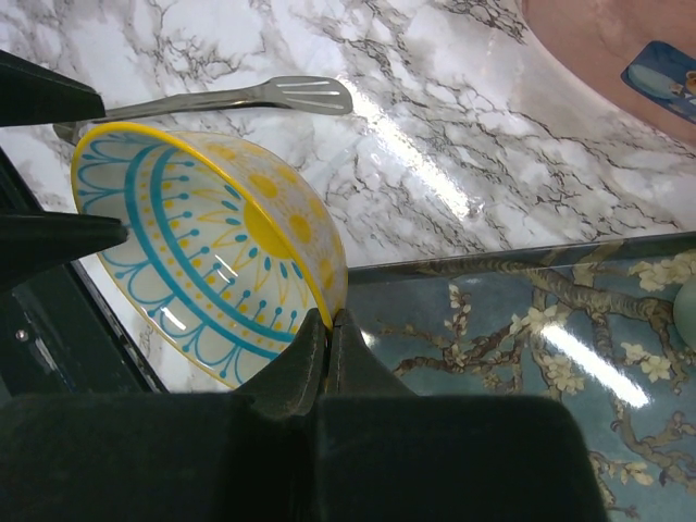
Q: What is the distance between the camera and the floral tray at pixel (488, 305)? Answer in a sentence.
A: The floral tray at pixel (488, 305) is at a depth of 0.277 m.
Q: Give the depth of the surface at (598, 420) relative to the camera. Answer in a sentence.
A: The distance between the lens and the surface at (598, 420) is 0.255 m.
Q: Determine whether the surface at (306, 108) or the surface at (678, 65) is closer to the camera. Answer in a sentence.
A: The surface at (306, 108) and the surface at (678, 65) differ in depth, and the closer of them is the surface at (678, 65).
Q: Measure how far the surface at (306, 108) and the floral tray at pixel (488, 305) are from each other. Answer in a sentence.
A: The direct distance between the surface at (306, 108) and the floral tray at pixel (488, 305) works out to 0.197 m.
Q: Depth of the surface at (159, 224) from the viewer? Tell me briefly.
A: The surface at (159, 224) is at a depth of 0.190 m.
